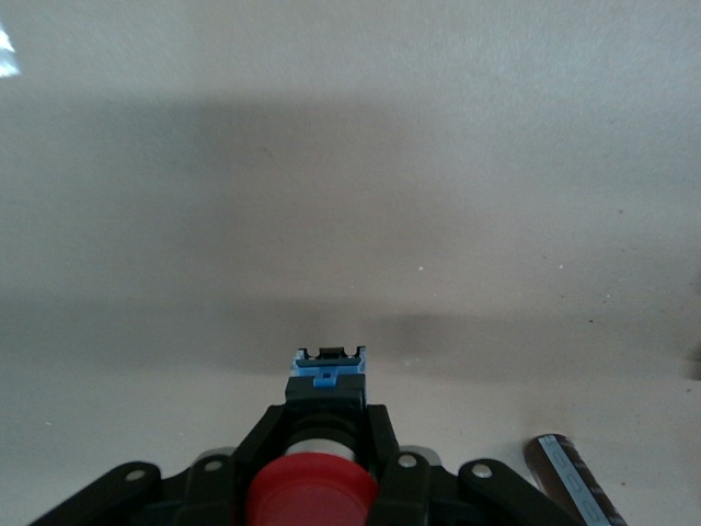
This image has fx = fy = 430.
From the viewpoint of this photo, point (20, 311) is 234 mm away.
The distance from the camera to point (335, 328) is 227 mm.
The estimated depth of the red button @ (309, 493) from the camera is 112 mm.
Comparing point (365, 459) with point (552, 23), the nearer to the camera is point (365, 459).
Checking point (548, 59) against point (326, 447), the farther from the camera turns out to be point (548, 59).
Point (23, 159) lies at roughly 201 mm from the camera.
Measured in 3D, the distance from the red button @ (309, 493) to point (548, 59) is 183 mm.
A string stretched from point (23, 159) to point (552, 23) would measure 244 mm.
